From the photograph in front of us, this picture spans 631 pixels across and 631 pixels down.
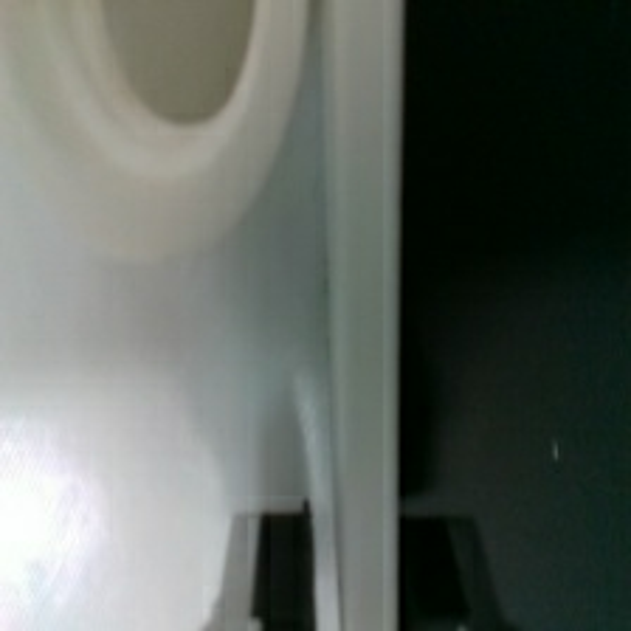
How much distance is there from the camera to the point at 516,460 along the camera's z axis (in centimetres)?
10.5
